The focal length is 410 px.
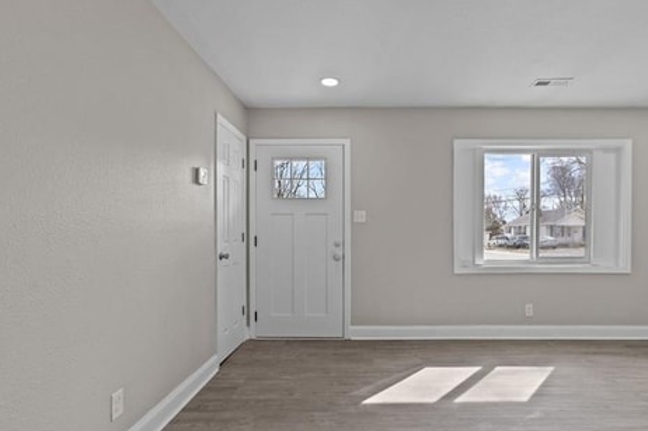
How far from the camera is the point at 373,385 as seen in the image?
9.54ft

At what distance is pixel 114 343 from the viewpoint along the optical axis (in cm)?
198

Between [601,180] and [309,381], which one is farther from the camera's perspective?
[601,180]

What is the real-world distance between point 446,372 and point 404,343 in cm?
87

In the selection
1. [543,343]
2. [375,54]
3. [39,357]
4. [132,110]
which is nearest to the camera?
[39,357]

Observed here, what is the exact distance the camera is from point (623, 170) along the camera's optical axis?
13.2ft

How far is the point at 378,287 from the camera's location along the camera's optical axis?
13.7ft

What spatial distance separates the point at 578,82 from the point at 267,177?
299 centimetres

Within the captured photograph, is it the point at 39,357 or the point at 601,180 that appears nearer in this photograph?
the point at 39,357

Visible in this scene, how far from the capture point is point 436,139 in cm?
419

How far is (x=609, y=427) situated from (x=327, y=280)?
2.66 m

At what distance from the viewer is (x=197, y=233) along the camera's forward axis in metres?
3.01

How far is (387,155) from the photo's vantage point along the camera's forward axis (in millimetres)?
4227

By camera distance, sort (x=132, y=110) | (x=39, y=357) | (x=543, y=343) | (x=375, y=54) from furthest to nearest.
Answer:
(x=543, y=343)
(x=375, y=54)
(x=132, y=110)
(x=39, y=357)

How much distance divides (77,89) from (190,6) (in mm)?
934

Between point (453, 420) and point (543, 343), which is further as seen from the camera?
point (543, 343)

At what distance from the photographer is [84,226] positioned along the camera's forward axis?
1802 mm

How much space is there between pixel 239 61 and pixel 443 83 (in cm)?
168

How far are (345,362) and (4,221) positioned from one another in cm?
267

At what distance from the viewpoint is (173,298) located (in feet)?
8.51

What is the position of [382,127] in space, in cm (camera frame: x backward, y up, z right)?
(-424, 91, 61)

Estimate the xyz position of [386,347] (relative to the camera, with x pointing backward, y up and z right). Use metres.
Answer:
(-3.85, -1.29, 0.61)

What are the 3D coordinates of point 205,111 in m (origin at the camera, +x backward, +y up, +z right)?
(-3.19, 0.77, -0.87)
